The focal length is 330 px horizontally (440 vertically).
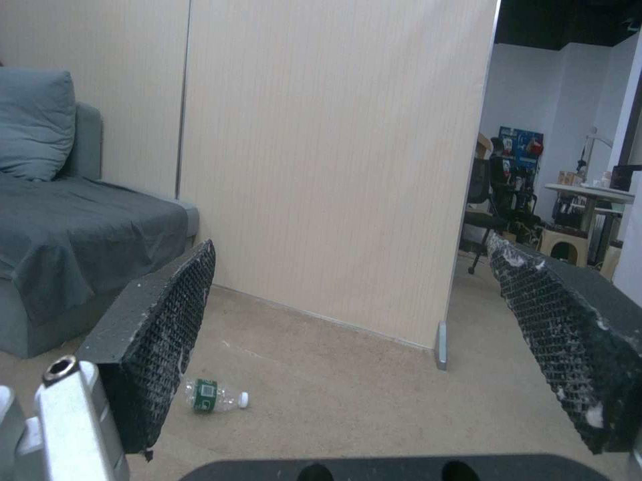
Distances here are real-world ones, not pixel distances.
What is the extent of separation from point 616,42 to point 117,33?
20.721 feet

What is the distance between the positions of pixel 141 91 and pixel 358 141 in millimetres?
981

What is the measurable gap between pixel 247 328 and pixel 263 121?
0.620 meters

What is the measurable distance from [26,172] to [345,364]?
4.311 feet

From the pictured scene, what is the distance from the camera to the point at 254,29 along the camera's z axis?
125.6 centimetres

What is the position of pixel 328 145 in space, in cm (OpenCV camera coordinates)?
(2.9, -28.0, 126.7)

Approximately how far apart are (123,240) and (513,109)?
5572 millimetres

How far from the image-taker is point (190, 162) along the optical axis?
1.436m

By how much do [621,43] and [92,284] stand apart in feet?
21.585

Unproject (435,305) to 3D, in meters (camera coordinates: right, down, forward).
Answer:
(0.449, 0.189, 1.277)

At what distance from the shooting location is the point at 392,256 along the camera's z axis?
4.214ft

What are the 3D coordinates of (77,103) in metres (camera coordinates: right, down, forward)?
(-1.078, -0.461, 1.430)

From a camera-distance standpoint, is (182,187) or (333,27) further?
(182,187)

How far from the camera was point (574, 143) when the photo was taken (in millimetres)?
4894

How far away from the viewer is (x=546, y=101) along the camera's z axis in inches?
193.18

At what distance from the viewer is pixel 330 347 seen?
47.09 inches

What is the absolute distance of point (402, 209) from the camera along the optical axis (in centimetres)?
123.9

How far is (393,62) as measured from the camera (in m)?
1.147

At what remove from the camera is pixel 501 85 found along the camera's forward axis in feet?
16.709
